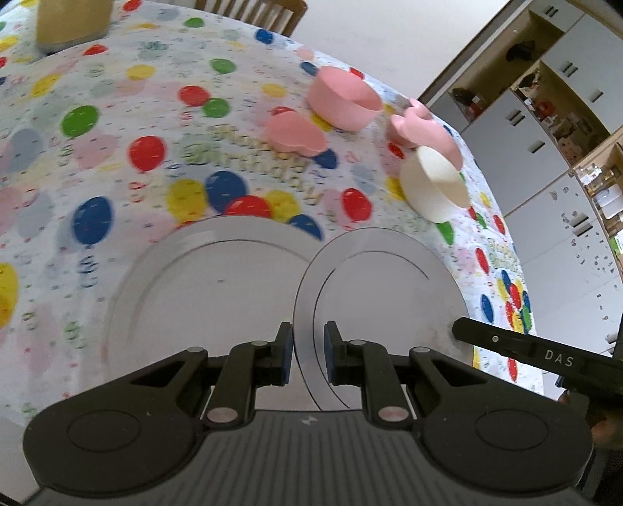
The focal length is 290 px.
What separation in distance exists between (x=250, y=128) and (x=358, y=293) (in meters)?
0.238

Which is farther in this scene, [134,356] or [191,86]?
[191,86]

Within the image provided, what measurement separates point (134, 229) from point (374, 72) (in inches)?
54.54

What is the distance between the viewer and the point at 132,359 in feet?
0.523

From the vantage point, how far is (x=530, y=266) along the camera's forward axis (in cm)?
166.4

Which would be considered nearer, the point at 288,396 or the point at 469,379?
the point at 469,379

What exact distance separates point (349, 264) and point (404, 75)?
1.416 metres

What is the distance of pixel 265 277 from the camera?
0.735 feet

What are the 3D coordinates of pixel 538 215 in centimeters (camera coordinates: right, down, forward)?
(168.5, -33.2, 163.1)

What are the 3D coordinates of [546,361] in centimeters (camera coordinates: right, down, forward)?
(14.6, 6.2, 12.6)

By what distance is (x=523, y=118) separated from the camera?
172.2 cm

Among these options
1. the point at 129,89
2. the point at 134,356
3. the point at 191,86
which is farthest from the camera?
the point at 191,86

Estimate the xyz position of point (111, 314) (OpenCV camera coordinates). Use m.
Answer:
(-0.140, 0.038, 0.170)

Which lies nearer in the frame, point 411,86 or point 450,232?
point 450,232

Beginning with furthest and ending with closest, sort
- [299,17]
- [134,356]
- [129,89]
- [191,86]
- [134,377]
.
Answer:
[299,17]
[191,86]
[129,89]
[134,356]
[134,377]

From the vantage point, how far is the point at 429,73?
1.148 meters

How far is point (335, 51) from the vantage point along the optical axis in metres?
1.073

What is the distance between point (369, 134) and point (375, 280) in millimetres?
326

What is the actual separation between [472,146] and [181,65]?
8.816 ft

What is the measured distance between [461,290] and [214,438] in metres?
0.395

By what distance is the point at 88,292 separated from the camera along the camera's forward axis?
16.7cm

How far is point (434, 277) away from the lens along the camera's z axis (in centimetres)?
21.8

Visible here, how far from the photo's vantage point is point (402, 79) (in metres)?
1.200
